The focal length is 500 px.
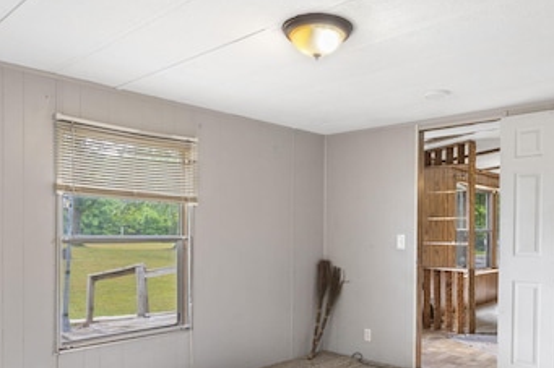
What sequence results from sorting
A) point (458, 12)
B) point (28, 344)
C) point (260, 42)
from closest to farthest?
1. point (458, 12)
2. point (260, 42)
3. point (28, 344)

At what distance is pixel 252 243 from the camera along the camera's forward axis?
4.46 meters

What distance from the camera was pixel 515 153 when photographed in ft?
12.2

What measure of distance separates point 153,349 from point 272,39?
2.43 meters

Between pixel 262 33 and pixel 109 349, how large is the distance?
2391 millimetres

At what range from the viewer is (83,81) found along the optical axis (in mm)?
3527

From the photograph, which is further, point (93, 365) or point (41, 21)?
point (93, 365)

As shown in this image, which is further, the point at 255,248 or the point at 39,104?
the point at 255,248

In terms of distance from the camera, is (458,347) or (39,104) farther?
(458,347)

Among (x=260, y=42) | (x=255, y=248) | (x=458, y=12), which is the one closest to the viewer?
(x=458, y=12)

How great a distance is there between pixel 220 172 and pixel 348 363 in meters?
2.12

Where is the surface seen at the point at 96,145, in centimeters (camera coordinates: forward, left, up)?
(357, 121, 26)

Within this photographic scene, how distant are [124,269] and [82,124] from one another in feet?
3.48

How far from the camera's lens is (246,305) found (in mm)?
4383

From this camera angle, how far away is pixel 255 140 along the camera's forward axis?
455 cm

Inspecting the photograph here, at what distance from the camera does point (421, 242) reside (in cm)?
440

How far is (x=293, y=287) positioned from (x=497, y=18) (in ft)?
10.5

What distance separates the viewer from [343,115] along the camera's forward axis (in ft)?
14.1

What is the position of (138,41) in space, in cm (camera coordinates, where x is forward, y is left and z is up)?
(275, 71, 74)

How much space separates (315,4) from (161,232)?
2303 millimetres

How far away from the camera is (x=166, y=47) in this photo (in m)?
2.82

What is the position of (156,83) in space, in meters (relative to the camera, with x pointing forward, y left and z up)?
(3.52, 0.80, 0.67)

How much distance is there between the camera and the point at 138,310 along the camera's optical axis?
3.84m
